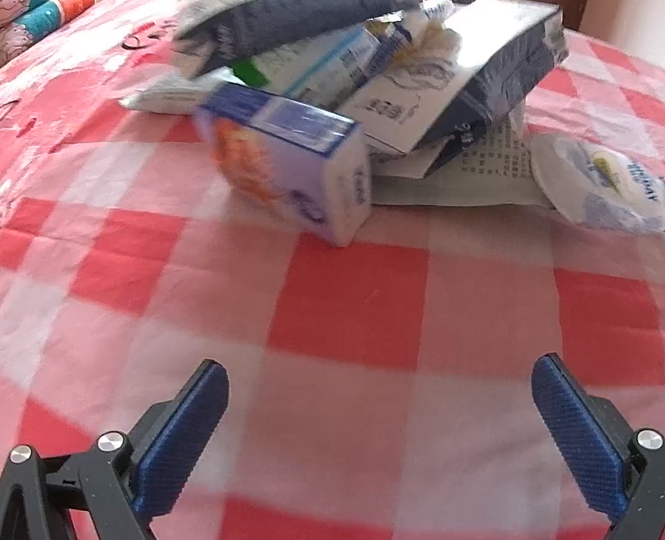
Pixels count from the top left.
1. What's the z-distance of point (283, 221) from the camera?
17.0 cm
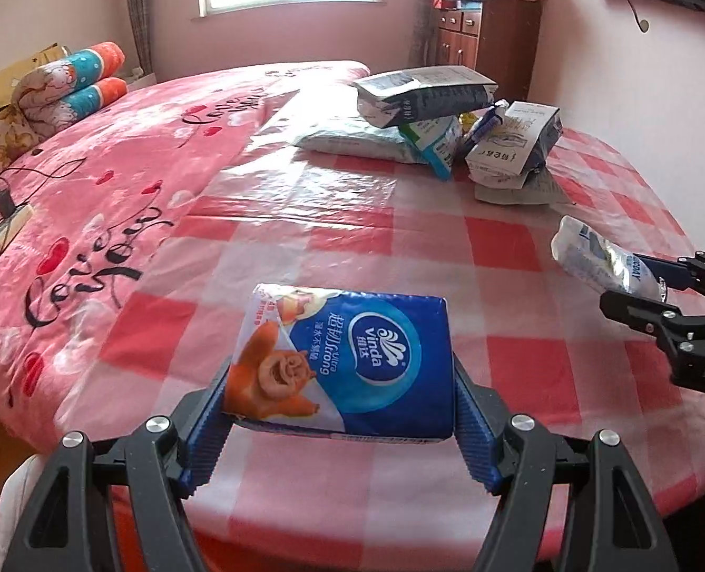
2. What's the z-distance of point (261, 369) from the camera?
9.7 cm
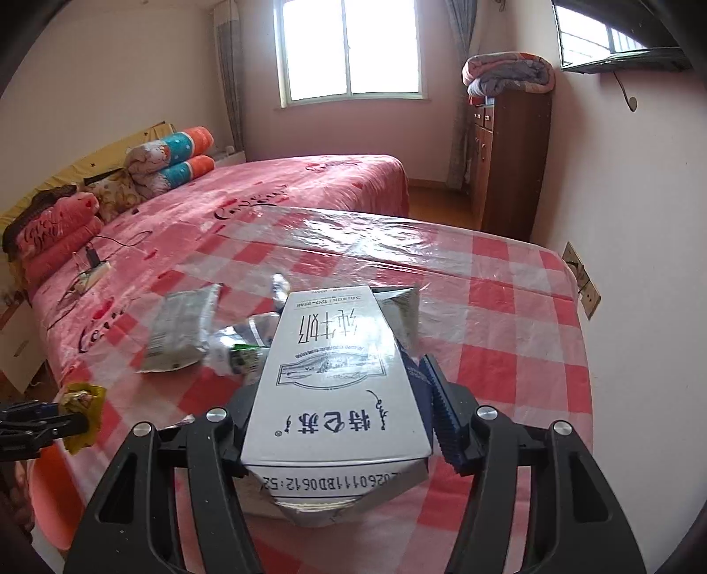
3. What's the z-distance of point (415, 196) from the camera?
215.8 cm
